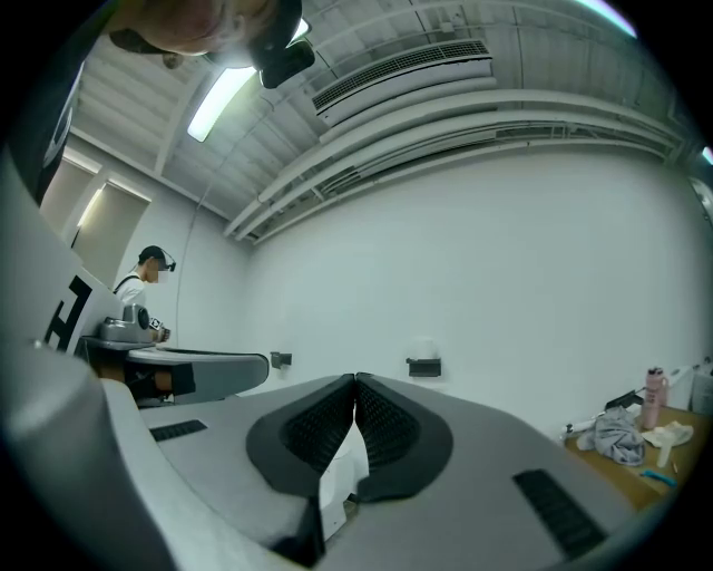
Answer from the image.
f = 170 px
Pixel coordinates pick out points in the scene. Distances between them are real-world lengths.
**How far are pixel [210, 364] and pixel [263, 272] from each other? Use a full sentence.**
In the real scene, pixel [210, 364] and pixel [263, 272] are separated by 219.0 cm, point to point.

**Between pixel [377, 149] and pixel [449, 274], which is nearer the lens? Use a full sentence.**
Looking at pixel [449, 274] and pixel [377, 149], the camera sits closer to pixel [449, 274].

**So how far away from us is pixel [210, 364] in this picture? Tell me briefly.**
The camera is separated from pixel [210, 364] by 9.2 cm.

